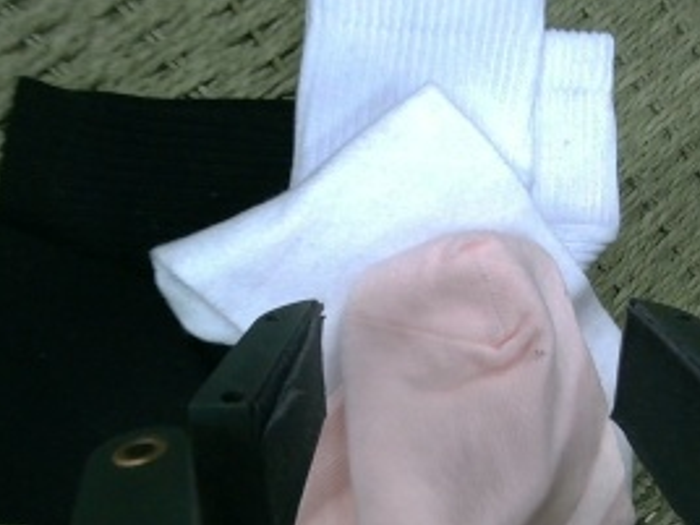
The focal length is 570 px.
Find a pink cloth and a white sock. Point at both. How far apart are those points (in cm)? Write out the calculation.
Pink cloth: at (466, 500), depth ≈ 12.2 cm
White sock: at (400, 40), depth ≈ 16.3 cm
Offset in the image plane ≈ 11.9 cm
Depth offset = 16.3 − 12.2 = 4.1 cm
Total distance = √(offset in the image plane² + depth offset²) = √(11.9² + 4.1²) = 12.6 cm
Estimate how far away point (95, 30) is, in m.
0.160
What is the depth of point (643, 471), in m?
0.186
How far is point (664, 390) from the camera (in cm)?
8.5
